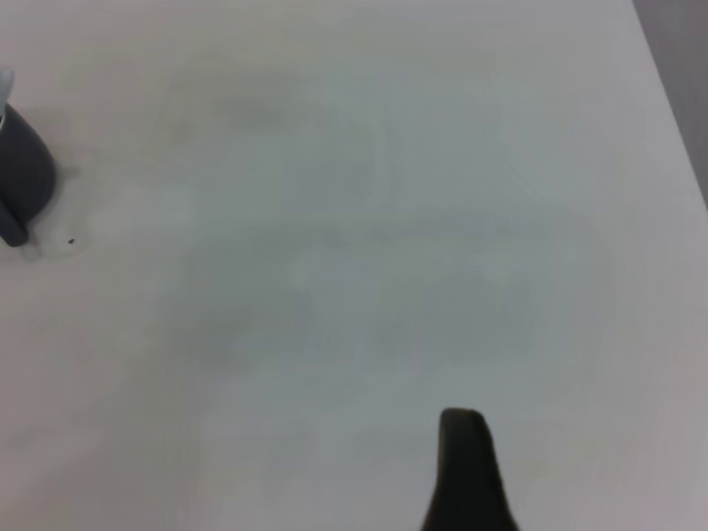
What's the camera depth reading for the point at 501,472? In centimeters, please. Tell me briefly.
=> Close to 45.3 centimetres.
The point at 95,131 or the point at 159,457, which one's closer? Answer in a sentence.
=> I'd say the point at 159,457.
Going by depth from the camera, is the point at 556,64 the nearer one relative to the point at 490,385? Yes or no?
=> no
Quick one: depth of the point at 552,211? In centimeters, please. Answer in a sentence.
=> It's roughly 55.5 centimetres from the lens.
